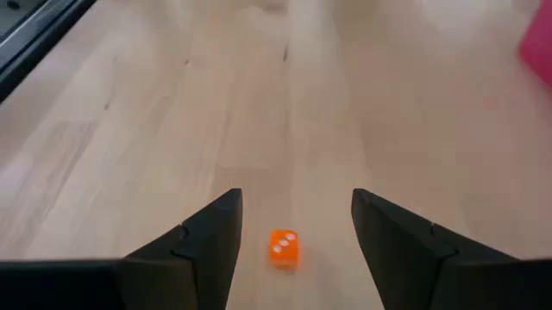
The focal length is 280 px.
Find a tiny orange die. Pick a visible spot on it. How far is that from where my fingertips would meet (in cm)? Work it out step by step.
Where the fingertips would meet: pixel (302, 200), depth ≈ 10.9 cm
Tiny orange die: pixel (284, 246), depth ≈ 13.9 cm
Forward = object depth − fingertip depth = 13.9 − 10.9 = 3.0 cm
Right of the fingertips ≈ -0.6 cm
Down from the fingertips ≈ 2.8 cm
Distance = √(forward² + right² + down²) = √(3.0² + (-0.6)² + 2.8²) = 4.1 cm
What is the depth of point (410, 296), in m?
0.070
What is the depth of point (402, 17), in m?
0.284
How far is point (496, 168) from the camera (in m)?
0.169
